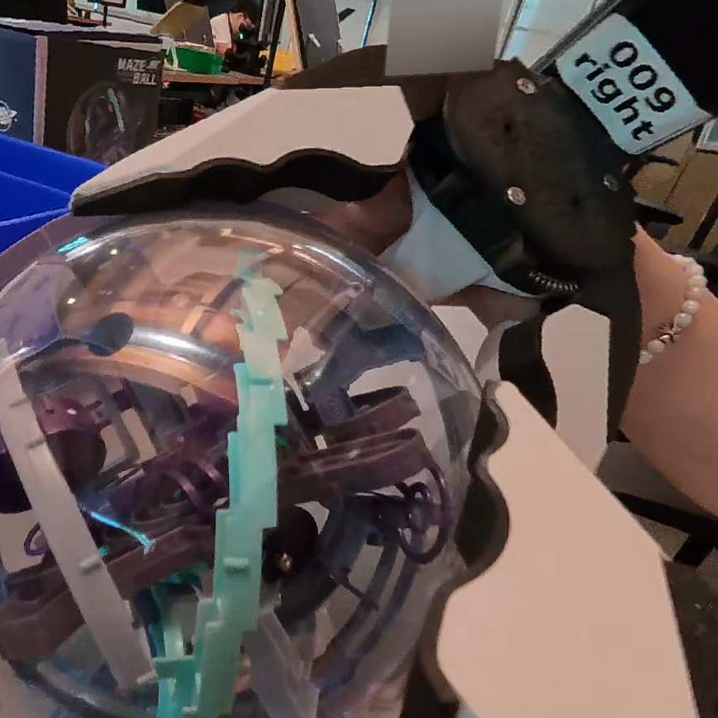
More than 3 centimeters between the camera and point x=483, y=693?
yes
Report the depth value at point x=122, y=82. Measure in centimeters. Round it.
63 centimeters
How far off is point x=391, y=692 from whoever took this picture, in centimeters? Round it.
14 centimeters
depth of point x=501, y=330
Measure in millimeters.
236 millimeters
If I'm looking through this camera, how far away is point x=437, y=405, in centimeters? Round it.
15 centimeters
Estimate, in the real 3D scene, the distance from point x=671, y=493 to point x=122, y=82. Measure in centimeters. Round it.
58 centimeters
